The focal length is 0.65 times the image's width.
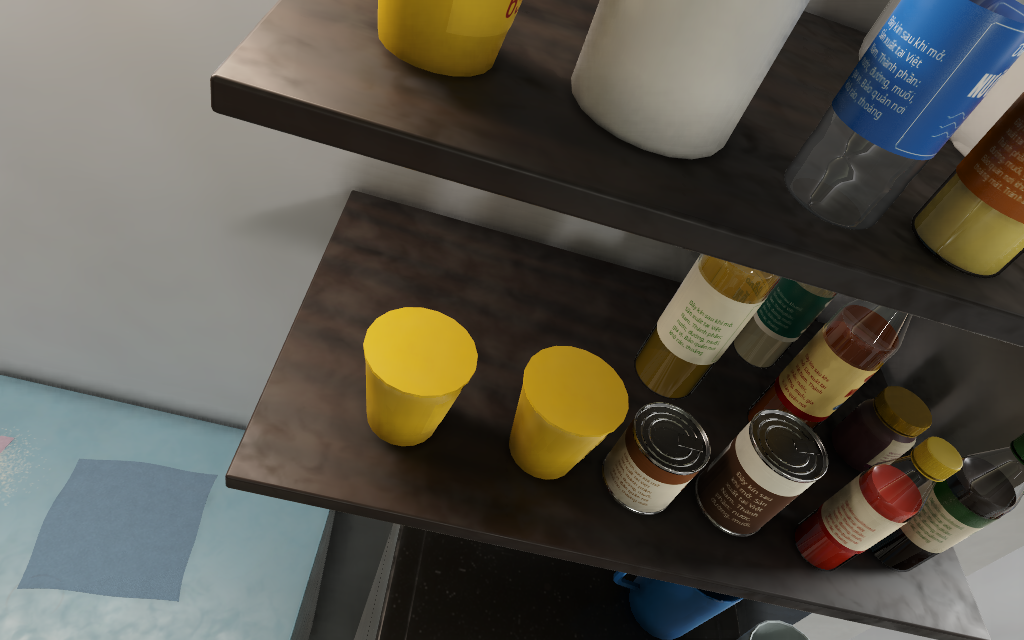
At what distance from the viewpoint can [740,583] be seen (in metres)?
0.62

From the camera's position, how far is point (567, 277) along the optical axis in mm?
851

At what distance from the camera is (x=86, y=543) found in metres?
1.04

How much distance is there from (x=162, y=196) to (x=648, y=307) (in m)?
0.65

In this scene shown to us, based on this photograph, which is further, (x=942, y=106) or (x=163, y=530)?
(x=163, y=530)

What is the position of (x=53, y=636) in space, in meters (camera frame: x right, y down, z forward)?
(-0.648, 0.447, 0.949)

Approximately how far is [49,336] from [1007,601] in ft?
6.51

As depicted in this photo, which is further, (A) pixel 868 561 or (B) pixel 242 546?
(B) pixel 242 546

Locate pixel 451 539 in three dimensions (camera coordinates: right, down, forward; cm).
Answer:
(-9.1, 33.0, 100.9)

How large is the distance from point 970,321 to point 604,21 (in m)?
0.26

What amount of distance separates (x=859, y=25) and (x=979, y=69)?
42.1cm

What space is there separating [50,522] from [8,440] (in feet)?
0.57

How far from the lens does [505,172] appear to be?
0.33 m

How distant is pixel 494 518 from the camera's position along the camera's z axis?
1.954 ft

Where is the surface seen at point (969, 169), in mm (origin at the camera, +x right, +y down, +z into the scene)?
(245, -81, 360)

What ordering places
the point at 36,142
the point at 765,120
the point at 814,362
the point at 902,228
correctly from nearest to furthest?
the point at 902,228, the point at 765,120, the point at 814,362, the point at 36,142

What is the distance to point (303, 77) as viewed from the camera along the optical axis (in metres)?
0.32

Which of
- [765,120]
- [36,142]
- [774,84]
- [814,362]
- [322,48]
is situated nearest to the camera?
[322,48]

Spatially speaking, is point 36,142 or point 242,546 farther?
point 242,546

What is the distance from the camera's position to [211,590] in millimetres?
1045

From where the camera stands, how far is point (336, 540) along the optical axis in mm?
1541

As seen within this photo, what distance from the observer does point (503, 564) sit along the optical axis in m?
1.01

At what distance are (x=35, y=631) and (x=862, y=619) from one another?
106.3 centimetres
